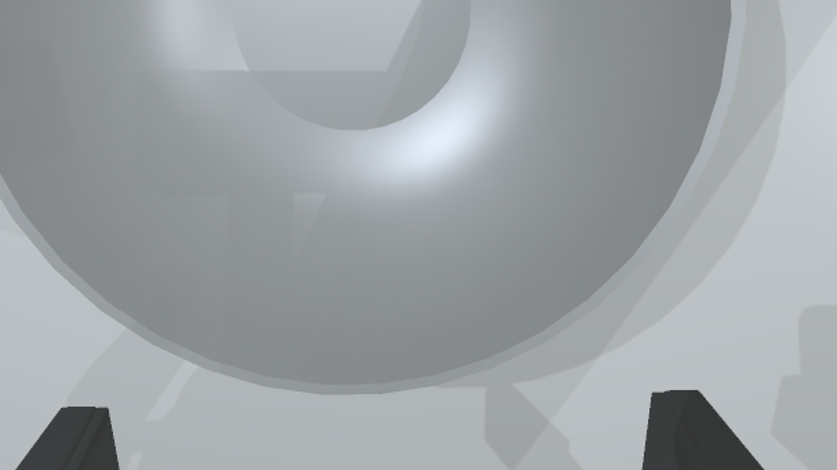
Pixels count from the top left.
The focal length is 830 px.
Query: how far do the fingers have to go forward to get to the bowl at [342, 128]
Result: 14.3cm along the approach axis.
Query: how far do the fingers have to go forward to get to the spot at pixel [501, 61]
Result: 13.9cm along the approach axis.
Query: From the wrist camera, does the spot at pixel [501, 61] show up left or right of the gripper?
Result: That's right.
